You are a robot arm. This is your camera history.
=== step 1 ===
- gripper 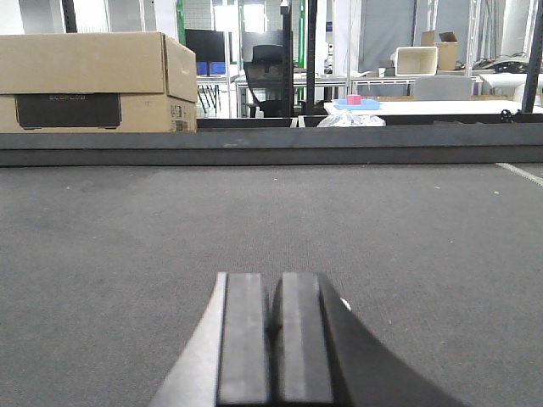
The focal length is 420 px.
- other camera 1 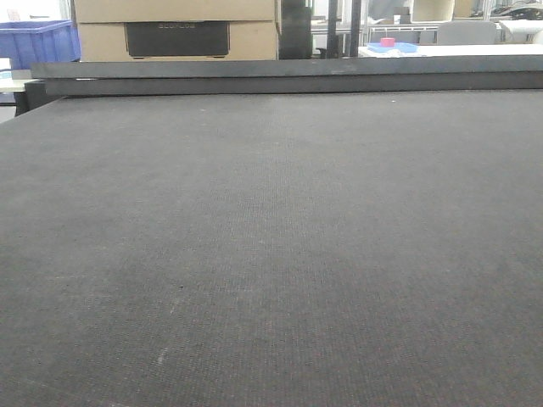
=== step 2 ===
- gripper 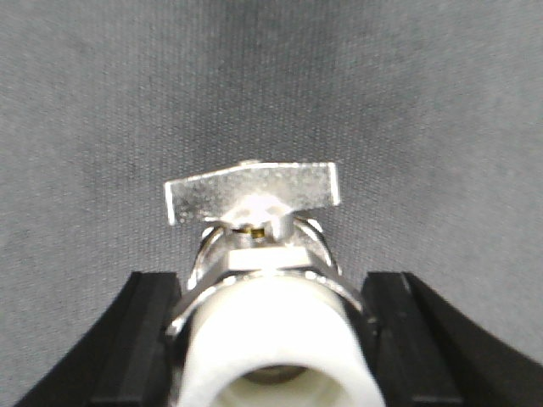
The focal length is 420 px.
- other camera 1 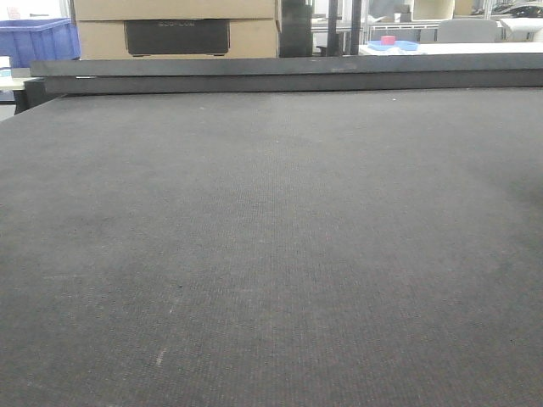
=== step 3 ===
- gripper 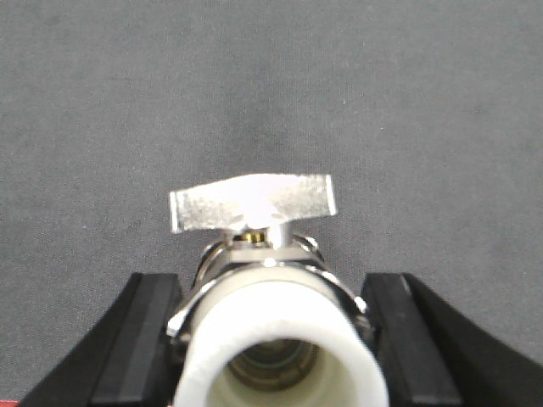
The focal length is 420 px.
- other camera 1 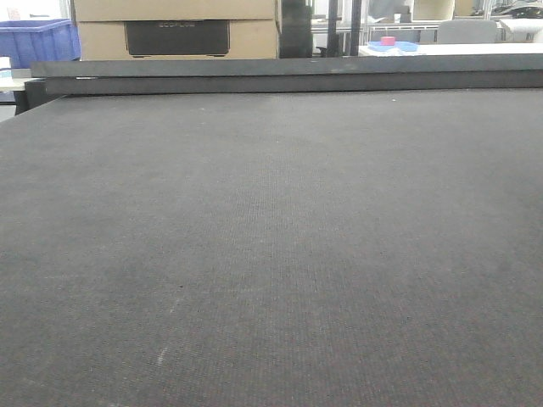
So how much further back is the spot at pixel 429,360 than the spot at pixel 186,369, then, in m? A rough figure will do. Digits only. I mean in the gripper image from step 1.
0.26
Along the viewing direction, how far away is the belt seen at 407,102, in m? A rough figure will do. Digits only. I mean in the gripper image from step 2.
0.17
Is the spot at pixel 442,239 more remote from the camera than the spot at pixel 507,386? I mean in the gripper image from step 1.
yep
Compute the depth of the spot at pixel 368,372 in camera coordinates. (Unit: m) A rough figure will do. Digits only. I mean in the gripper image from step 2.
0.08
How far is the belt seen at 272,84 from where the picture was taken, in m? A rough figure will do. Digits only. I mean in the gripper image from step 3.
0.45
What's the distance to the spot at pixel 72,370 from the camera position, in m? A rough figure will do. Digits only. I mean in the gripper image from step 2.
0.07
